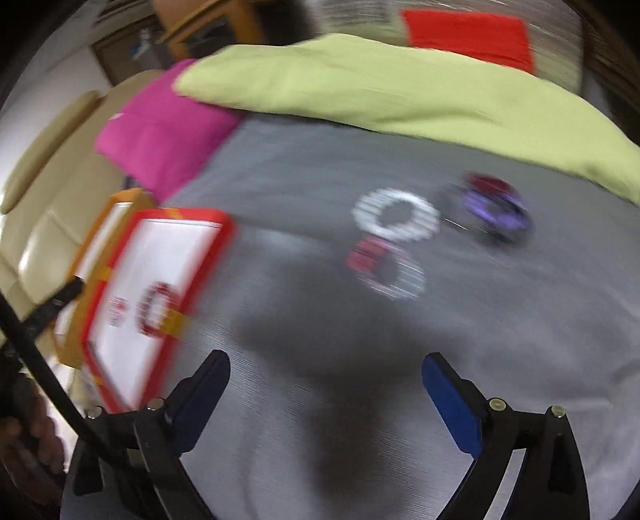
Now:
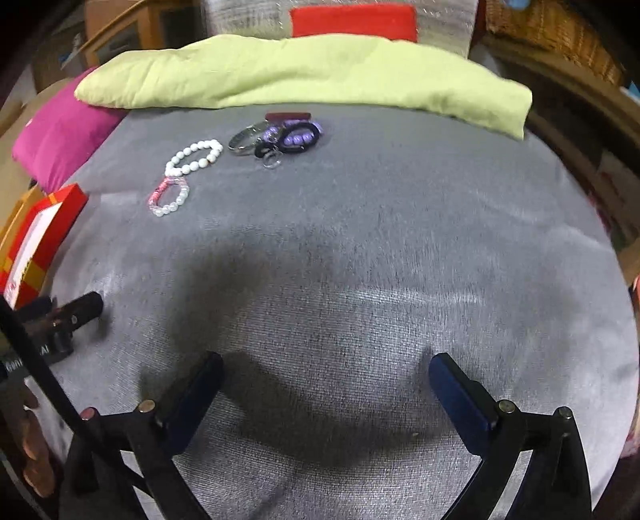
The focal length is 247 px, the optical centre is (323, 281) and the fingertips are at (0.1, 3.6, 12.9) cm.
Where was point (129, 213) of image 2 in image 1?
[327, 275]
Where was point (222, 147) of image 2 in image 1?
[435, 211]
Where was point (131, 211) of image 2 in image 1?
[328, 271]
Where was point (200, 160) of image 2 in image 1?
[414, 225]
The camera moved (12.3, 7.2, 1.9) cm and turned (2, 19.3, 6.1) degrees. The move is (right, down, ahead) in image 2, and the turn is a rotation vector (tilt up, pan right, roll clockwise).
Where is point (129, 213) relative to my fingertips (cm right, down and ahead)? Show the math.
In image 1: (327, 275)
Lens distortion: too large to triangulate
Estimated depth: about 17.6 cm
Right of the camera: about -18.7 cm
Down from the camera: about -6.5 cm
From the fingertips = (right, down, depth) - fingertips = (-18.7, -6.5, 17.6) - (0.1, 3.6, 12.9) = (-18.8, -10.1, 4.7) cm
Would the fingertips close on that exact spot? no
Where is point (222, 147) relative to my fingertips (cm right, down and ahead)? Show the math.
In image 1: (435, 211)
Lens distortion: too large to triangulate
Estimated depth: about 21.2 cm
Right of the camera: about -10.4 cm
Down from the camera: about -13.8 cm
From the fingertips = (right, down, depth) - fingertips = (-10.4, -13.8, 21.2) - (0.1, 3.6, 12.9) = (-10.5, -17.4, 8.3) cm
Would the fingertips close on that exact spot? no
